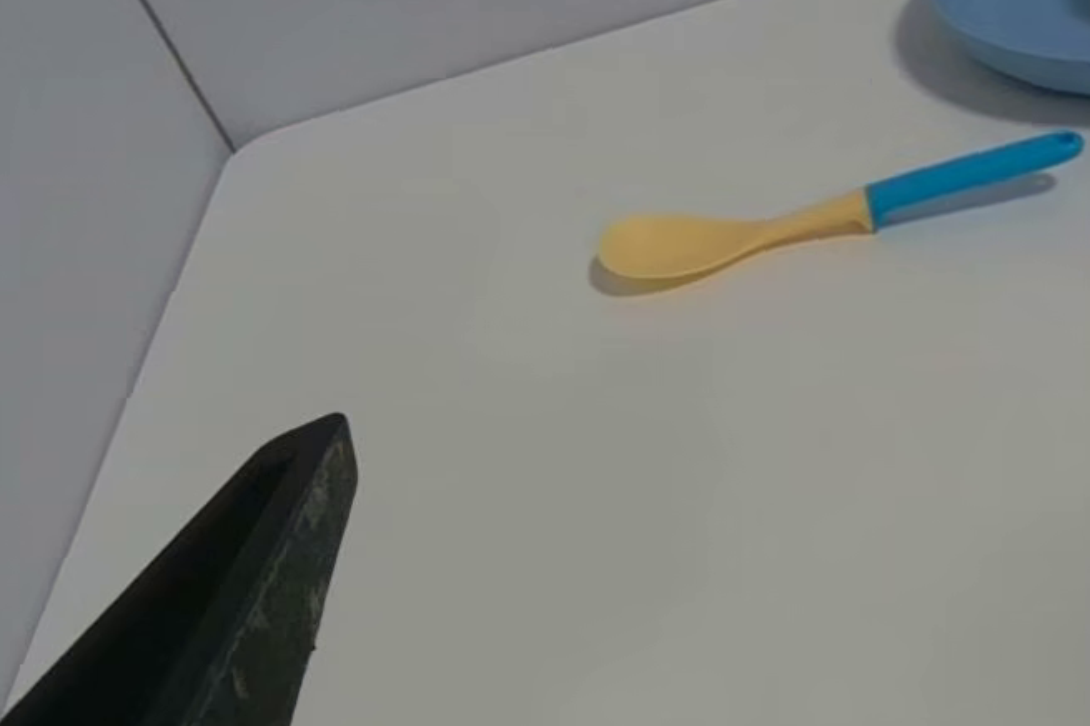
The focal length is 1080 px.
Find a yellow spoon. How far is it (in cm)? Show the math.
Pixel: (654, 245)
Edges: (599, 259), (1034, 173)
Apparent size = sqrt((1034 - 599)^2 + (259 - 173)^2) = 443 px
Real size ≈ 16.1 cm
Distance = focal length * real size / apparent size = 1080 * 16.1 / 443 = 39.3 cm
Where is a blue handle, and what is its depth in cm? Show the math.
Pixel: (1039, 154)
Edges: (869, 208), (1076, 135)
Apparent size = sqrt((1076 - 869)^2 + (208 - 135)^2) = 219 px
Real size ≈ 7.6 cm
Distance = focal length * real size / apparent size = 1080 * 7.6 / 219 = 37.5 cm
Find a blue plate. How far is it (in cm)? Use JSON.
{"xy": [1054, 17], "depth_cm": 45.9}
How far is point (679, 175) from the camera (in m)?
0.458
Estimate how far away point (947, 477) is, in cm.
30.9
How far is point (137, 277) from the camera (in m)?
0.484
